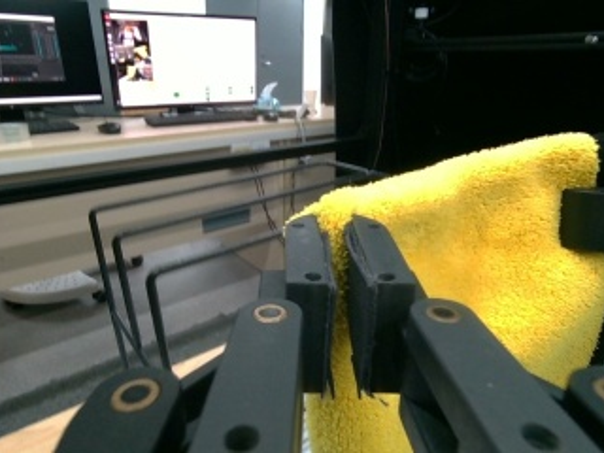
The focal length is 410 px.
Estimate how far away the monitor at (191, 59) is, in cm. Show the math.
Real span: about 58.9 cm
Edge pixels: (108, 59), (255, 59)
Span in pixels = 255 - 108 = 147 px
Distance from the camera = focal length * real span / span in pixels = 410 * 58.9 / 147 = 164.3 cm
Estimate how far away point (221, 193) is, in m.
1.57
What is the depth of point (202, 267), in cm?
204.0
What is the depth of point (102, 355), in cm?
143.9
